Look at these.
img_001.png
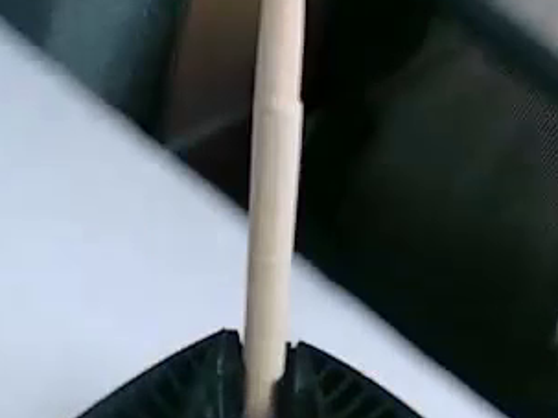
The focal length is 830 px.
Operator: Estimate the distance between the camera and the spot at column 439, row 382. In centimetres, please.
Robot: 52.9
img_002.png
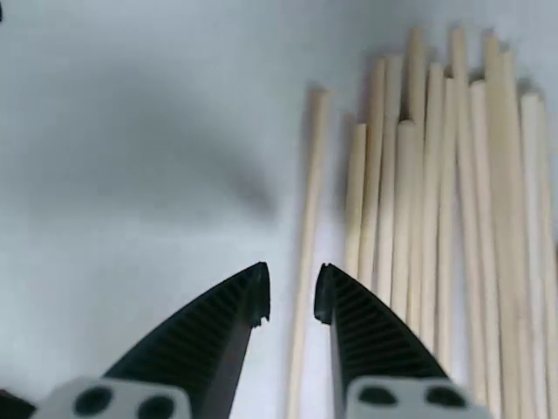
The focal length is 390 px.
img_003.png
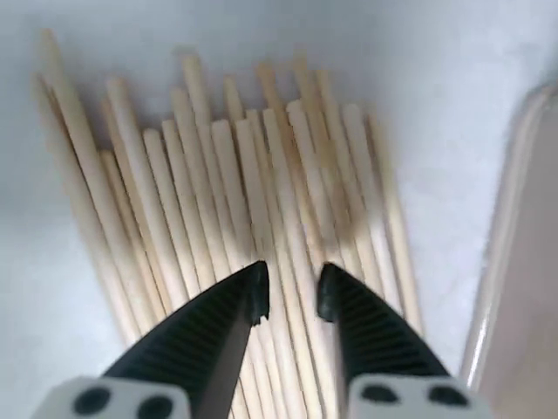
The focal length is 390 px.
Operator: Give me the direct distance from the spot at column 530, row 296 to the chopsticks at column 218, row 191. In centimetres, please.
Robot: 13.2
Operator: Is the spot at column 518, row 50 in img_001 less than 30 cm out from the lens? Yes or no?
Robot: No.
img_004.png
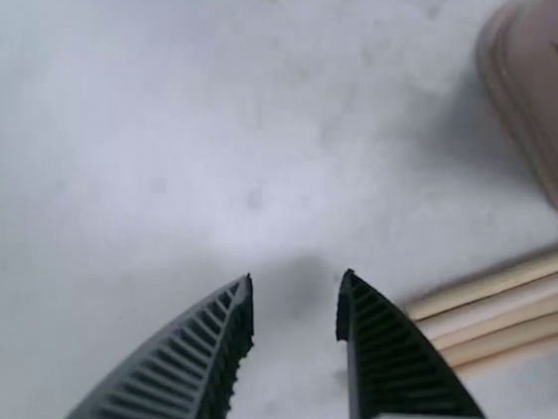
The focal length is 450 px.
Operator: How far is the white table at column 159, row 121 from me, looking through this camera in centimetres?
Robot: 13.1
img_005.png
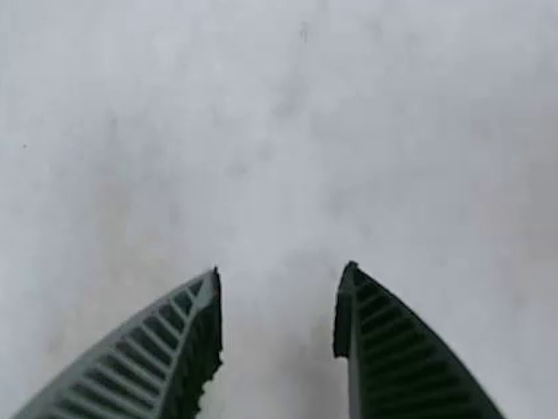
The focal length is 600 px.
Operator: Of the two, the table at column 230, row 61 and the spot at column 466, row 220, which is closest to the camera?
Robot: spot at column 466, row 220
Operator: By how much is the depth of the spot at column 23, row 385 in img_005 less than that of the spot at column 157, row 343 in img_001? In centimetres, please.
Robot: 31.5
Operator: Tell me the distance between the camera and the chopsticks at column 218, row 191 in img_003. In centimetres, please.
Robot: 13.7
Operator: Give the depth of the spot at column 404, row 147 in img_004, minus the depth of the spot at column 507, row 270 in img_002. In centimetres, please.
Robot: -2.3
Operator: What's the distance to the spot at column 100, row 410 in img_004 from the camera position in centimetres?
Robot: 8.1
